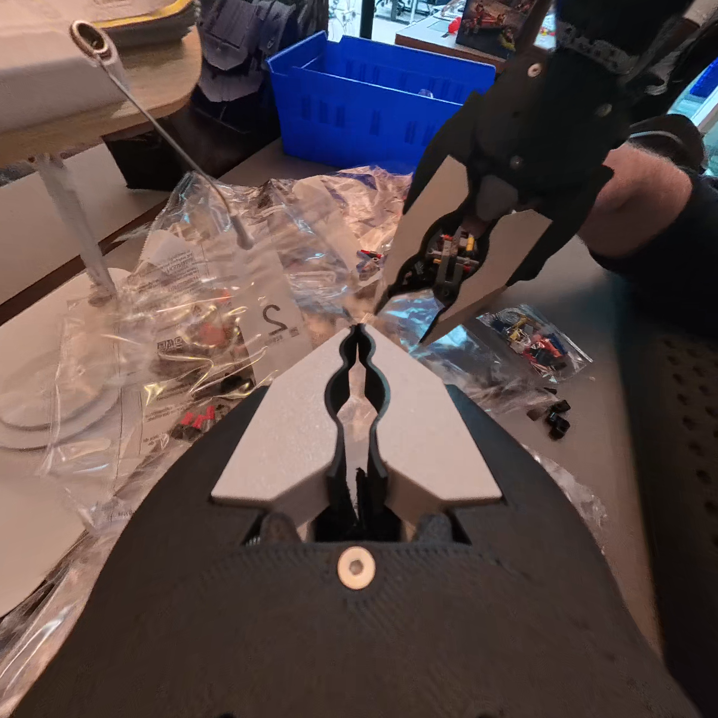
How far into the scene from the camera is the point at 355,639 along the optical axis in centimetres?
4.2

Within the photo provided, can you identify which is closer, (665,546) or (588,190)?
(588,190)

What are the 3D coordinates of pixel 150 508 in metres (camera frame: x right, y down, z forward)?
(-0.043, 0.031, 0.062)

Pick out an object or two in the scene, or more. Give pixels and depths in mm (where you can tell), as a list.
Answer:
- grey table (606, 295): 343 mm
- small grey lego sub-assembly (450, 256): 309 mm
- clear parts bags (186, 310)

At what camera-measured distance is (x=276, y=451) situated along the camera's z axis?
0.073m

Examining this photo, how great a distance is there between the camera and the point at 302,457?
2.84 inches

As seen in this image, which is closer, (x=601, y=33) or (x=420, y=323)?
(x=601, y=33)

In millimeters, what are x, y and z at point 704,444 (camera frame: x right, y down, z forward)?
(257, 64, 224)

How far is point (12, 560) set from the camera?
0.160 m

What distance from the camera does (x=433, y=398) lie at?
0.090 metres

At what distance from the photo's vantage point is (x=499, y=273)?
0.589 feet

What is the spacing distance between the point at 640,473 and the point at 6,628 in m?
0.387

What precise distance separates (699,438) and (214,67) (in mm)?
579

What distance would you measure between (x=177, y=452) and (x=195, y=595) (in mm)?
179

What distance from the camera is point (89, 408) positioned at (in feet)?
0.670

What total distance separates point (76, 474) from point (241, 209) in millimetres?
270

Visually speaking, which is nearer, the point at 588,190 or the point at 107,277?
the point at 588,190

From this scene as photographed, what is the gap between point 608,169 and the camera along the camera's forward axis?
156 millimetres
